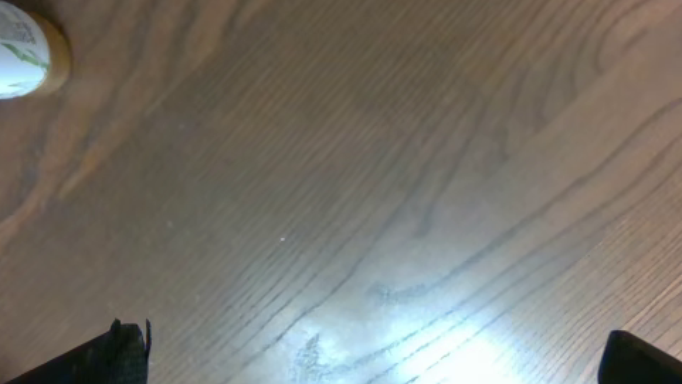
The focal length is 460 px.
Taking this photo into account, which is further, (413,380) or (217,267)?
(413,380)

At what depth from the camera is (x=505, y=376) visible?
34.2cm

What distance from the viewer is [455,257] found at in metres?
0.32

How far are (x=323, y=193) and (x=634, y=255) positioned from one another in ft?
0.78

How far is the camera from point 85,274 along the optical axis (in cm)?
30.5

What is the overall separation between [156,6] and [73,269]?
0.17 m

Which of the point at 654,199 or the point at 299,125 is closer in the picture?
the point at 299,125

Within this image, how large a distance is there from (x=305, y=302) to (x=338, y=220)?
0.06 m

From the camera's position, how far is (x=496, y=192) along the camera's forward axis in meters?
0.31

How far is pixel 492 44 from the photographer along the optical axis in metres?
0.29

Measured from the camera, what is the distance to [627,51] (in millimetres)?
298

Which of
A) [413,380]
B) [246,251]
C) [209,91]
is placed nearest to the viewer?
[209,91]

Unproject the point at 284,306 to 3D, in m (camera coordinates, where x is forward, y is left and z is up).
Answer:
(0.319, 0.038, -0.079)

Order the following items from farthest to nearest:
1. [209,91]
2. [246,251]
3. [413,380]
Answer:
[413,380] → [246,251] → [209,91]

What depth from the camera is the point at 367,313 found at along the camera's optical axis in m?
0.32

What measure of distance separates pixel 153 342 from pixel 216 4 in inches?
8.77

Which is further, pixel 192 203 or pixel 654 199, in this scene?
pixel 654 199

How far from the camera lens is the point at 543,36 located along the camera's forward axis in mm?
293

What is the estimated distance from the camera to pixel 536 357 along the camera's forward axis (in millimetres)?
341

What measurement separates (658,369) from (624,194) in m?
0.29

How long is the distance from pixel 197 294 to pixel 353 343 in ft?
0.37

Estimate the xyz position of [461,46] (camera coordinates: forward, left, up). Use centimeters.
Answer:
(29.1, -7.8, 9.4)

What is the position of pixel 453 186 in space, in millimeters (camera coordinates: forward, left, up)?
(309, -77, 4)
